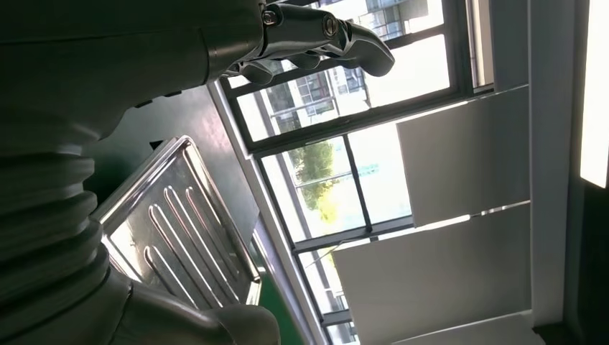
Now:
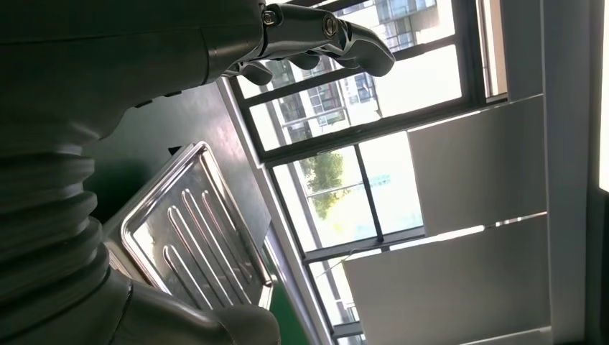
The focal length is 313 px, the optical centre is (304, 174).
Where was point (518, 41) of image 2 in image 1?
[506, 31]
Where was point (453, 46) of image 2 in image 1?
[442, 36]
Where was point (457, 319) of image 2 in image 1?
[443, 305]
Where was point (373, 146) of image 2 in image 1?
[362, 137]
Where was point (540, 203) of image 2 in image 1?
[524, 192]
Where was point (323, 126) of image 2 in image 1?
[312, 116]
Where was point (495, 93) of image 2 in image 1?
[482, 83]
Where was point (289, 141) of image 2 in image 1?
[277, 131]
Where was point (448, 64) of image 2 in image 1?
[437, 54]
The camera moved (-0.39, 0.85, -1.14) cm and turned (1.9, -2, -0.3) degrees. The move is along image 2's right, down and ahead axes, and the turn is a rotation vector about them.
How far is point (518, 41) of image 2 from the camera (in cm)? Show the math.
In image 1: (506, 31)
Lens distortion: small
Corrected for the turn = (506, 31) rotated by (-1.9, 2, 0.3) degrees = (519, 41)
Disparity in x = 519 − 518 = 1 px, too small to triangulate
Depth by eye ≈ 237.8 cm
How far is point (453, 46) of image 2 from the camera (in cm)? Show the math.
In image 1: (442, 36)
Lens distortion: small
Corrected for the turn = (442, 36) rotated by (-1.9, 2, 0.3) degrees = (454, 47)
Disparity in x = 454 − 453 = 1 px, too small to triangulate
Depth by eye ≈ 264.6 cm
